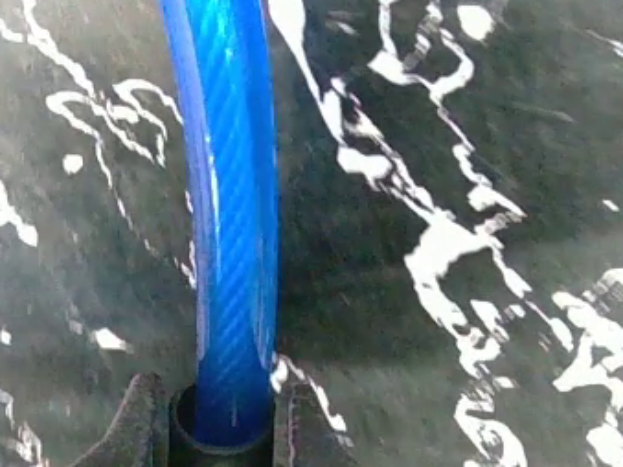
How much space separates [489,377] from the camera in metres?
0.154

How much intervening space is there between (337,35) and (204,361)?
0.053m

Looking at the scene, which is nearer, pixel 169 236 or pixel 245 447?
pixel 245 447

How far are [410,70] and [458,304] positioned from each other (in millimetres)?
45

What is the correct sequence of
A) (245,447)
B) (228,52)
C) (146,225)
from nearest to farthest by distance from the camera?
(228,52) < (245,447) < (146,225)

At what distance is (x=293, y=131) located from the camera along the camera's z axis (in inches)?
5.15

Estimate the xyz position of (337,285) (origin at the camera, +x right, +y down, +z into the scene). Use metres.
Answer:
(0.005, 0.010, 0.148)

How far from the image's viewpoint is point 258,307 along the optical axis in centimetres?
12.0

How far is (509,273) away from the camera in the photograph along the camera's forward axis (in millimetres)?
140

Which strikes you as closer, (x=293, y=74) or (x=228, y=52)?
(x=228, y=52)

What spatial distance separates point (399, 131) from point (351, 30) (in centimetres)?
1.8

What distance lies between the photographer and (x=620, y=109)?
0.120m

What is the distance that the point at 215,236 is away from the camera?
0.373 ft

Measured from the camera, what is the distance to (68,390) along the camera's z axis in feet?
0.589

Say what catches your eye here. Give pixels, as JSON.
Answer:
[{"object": "blue cable", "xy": [226, 135]}]

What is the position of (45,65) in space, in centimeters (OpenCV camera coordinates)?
(-4.4, -2.7, 13.1)

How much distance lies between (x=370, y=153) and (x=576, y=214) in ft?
0.113

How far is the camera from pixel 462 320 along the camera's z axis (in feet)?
0.484
